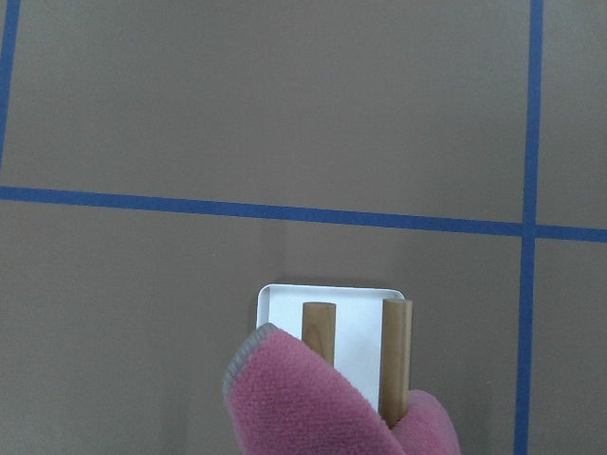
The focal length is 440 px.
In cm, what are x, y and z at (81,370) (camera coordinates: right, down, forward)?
(-16.1, 10.1, 31.8)

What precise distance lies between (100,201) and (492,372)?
0.32 m

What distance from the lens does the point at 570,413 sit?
324 mm

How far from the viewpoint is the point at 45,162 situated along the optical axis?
0.33m

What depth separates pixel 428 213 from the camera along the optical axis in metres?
0.33

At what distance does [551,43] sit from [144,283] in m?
0.36

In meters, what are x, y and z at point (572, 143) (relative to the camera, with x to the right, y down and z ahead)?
(0.205, -0.066, 0.336)

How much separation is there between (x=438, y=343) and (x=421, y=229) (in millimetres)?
85

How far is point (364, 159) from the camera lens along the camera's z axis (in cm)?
33.2

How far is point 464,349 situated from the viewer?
0.33 m

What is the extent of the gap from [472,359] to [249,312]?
16.8 centimetres

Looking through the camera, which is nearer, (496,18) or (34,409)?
(34,409)

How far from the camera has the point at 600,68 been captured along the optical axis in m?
0.34

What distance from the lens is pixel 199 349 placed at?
0.32 m

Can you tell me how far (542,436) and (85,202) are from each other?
1.241 ft

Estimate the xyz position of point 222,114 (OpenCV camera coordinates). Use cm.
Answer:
(-6.1, -8.7, 33.2)

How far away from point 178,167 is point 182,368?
0.484 ft

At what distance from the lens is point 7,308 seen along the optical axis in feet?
1.05

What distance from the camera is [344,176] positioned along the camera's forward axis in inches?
13.04
